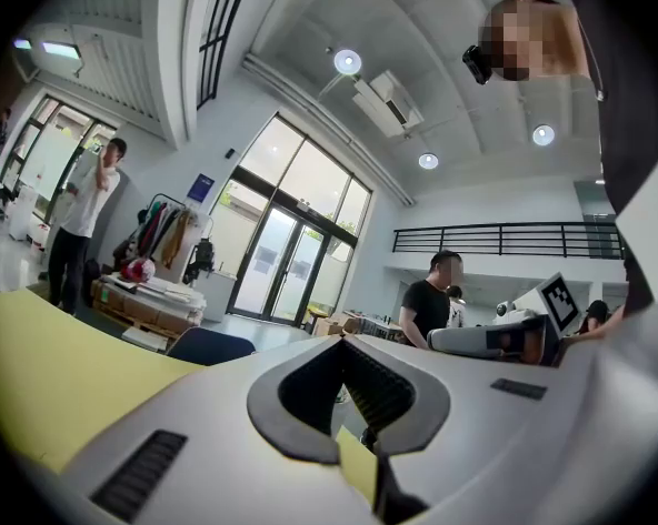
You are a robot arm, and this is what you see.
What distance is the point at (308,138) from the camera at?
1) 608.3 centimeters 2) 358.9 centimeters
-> 2
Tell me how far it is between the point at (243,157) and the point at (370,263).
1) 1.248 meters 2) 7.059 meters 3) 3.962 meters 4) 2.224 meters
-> 3
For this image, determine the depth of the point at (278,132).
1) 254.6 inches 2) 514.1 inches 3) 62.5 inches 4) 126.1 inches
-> 4
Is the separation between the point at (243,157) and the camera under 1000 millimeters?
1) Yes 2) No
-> 2
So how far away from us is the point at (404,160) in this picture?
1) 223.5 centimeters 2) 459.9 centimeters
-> 2
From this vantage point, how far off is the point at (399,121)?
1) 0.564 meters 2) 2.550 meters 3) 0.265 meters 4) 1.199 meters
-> 2
